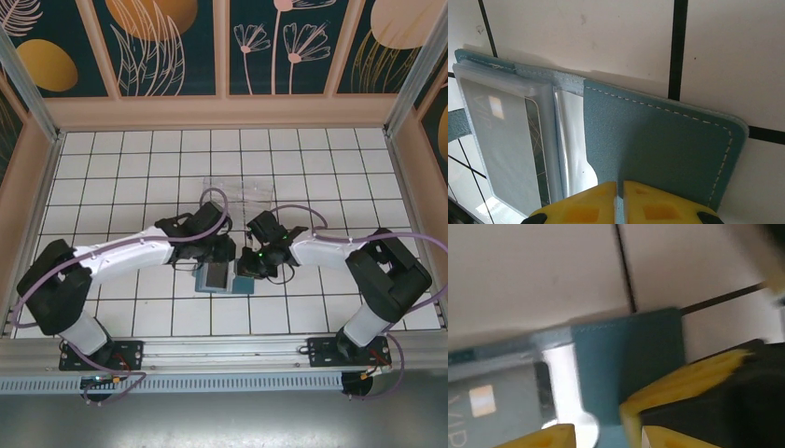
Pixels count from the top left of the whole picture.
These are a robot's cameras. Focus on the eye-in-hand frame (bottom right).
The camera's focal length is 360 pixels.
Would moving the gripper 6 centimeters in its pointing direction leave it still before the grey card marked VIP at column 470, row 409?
Nope
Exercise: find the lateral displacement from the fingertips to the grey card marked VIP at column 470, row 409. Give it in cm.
Left by 5.4 centimeters
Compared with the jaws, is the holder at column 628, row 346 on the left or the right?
Right
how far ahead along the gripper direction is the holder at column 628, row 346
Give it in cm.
8.1 centimeters
